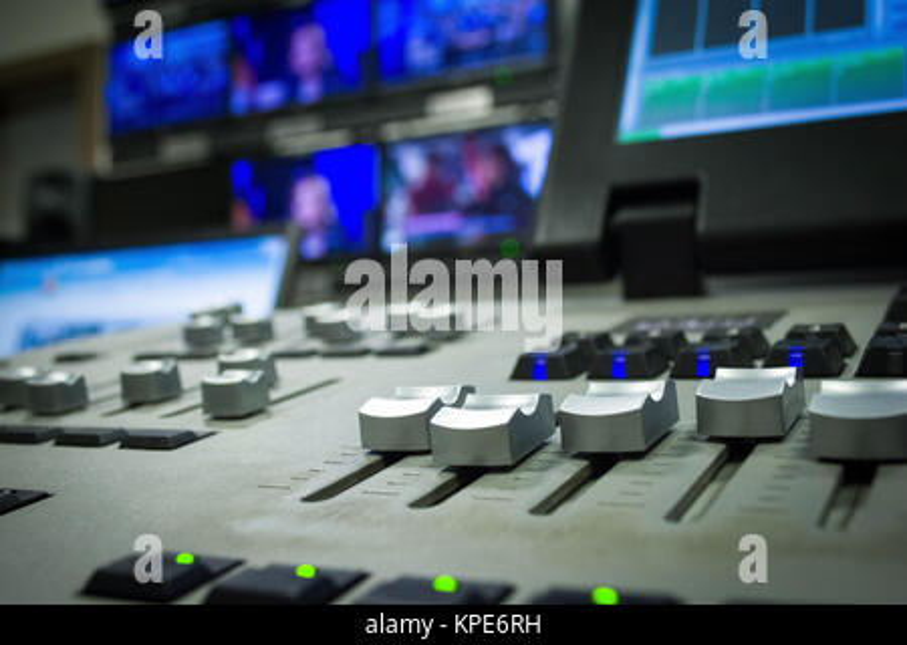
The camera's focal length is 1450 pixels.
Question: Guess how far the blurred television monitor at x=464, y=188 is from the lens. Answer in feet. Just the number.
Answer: 10.6

